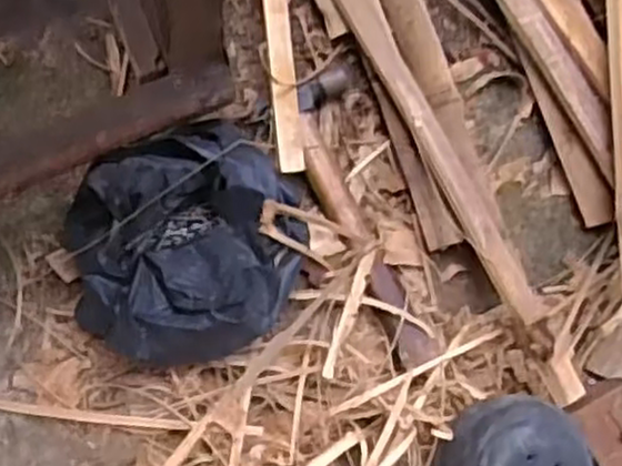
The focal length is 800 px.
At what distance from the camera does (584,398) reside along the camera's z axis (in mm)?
616

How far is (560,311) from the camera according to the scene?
2.222ft

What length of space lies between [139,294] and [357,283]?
16.4 centimetres

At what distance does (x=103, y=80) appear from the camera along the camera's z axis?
66.2 centimetres

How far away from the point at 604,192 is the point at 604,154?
0.028 m

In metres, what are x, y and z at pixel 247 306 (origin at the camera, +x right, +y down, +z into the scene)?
(-0.047, 0.054, 0.568)

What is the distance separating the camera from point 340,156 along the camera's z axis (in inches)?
26.37

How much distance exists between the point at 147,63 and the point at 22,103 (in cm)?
13.9

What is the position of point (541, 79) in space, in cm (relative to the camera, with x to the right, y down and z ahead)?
(17.4, -11.4, 67.3)

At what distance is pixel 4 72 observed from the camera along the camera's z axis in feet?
2.162

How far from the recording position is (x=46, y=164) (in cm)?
57.0

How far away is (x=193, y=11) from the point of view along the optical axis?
20.71 inches

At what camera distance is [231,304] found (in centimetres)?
56.6

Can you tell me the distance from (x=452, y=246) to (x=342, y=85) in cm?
15.2

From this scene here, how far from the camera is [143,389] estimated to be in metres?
0.592

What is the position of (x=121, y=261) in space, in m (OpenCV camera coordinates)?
(-0.146, 0.022, 0.603)
